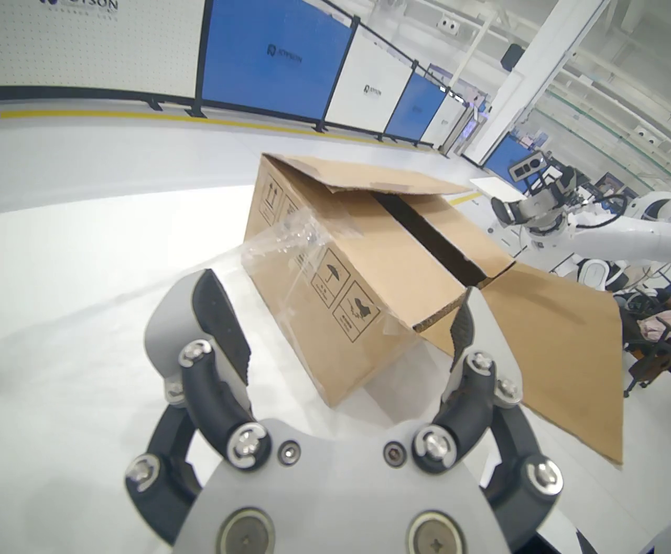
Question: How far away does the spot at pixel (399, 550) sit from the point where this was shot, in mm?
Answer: 45 mm

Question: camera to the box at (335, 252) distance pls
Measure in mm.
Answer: 213 mm

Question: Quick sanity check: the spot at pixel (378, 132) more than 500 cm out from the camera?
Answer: No

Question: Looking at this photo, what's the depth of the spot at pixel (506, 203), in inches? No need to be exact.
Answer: 18 in

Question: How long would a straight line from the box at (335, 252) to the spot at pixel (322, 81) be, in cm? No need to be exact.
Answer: 323 cm

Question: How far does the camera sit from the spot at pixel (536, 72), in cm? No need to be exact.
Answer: 436 cm

